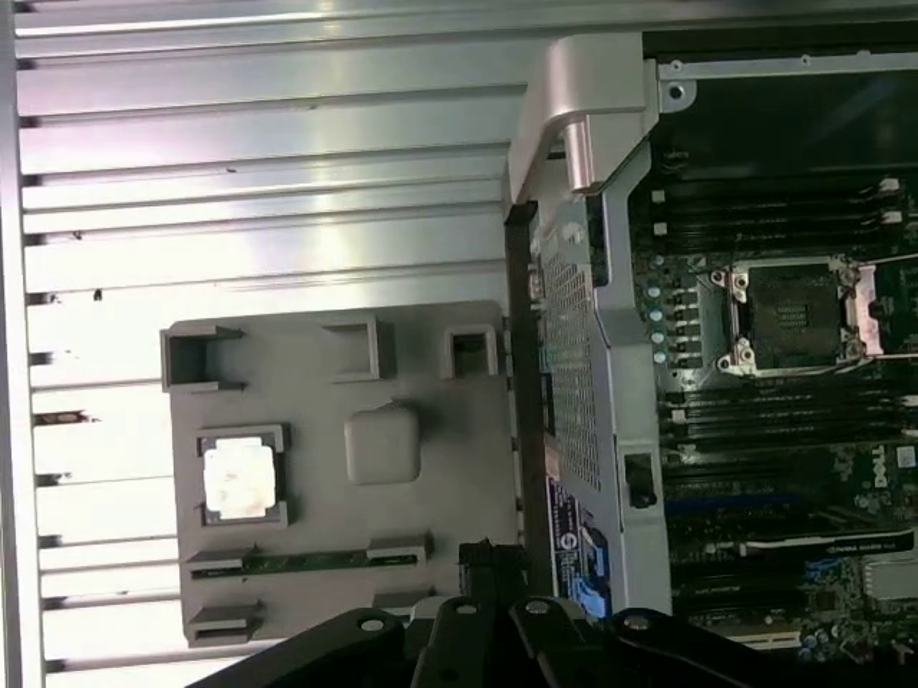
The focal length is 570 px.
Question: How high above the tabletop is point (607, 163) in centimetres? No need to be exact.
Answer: 16 cm

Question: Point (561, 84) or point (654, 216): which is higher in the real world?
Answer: Point (561, 84)

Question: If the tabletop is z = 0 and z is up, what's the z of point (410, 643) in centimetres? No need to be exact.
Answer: 26 cm

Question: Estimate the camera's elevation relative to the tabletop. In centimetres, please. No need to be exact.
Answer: 37 cm

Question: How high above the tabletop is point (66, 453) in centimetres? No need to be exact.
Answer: 0 cm

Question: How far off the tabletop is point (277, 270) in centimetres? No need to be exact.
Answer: 0 cm

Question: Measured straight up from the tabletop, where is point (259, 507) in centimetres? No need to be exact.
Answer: 2 cm

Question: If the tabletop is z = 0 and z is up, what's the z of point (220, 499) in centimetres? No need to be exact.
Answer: 2 cm

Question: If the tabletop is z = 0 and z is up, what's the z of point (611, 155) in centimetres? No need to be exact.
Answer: 16 cm

